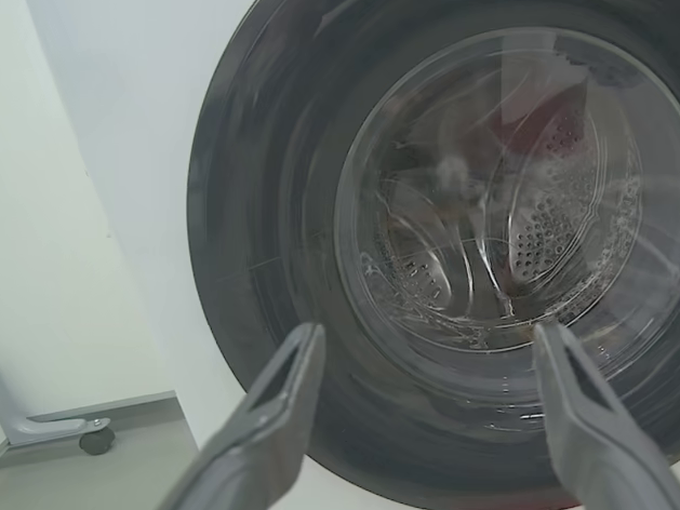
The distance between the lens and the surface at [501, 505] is 435 mm.
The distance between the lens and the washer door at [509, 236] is 448 mm.
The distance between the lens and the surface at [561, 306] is 460 mm.
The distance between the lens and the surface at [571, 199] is 434 mm.
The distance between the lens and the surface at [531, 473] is 432 mm.
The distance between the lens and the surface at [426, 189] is 431 mm.
